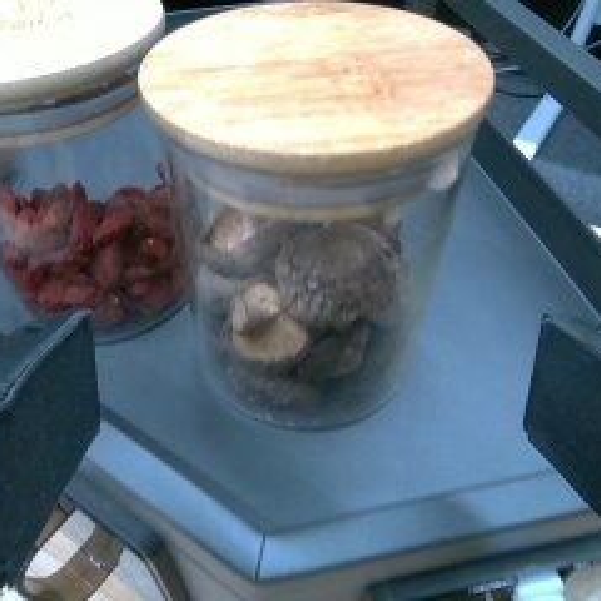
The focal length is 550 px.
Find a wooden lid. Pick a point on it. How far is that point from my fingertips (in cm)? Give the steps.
Where the fingertips would meet: at (307, 332), depth ≈ 11.2 cm
Wooden lid: at (299, 88), depth ≈ 9.6 cm
Ahead = object depth − fingertip depth = 9.6 − 11.2 = -1.6 cm
Right of the fingertips ≈ -0.3 cm
Down from the fingertips ≈ -4.4 cm
Distance = √(ahead² + right² + down²) = √((-1.6)² + (-0.3)² + (-4.4)²) = 4.7 cm
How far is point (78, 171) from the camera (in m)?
0.13
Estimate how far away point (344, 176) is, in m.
0.09
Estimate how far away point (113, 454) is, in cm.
12.4
